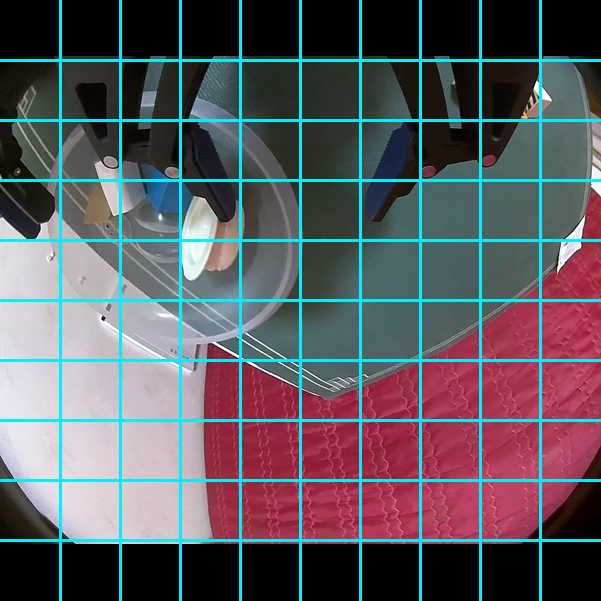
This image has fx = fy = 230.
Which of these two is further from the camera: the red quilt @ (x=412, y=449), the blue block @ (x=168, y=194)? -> The red quilt
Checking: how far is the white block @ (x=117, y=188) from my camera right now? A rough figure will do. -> 4 inches
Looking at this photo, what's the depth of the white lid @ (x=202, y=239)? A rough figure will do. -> 5 inches
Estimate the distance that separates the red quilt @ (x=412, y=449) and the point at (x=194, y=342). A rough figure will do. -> 18 inches
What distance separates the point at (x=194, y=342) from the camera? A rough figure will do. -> 9 inches
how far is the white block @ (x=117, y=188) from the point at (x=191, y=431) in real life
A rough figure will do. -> 32 inches
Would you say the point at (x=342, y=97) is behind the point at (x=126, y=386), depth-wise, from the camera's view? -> No
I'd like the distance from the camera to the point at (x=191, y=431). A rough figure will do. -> 24 inches
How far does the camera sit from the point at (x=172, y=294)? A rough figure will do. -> 8 inches
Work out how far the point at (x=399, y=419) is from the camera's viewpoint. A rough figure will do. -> 15 inches
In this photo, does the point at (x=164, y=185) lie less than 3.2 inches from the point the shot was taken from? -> No
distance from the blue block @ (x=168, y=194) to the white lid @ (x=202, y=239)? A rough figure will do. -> 2 inches
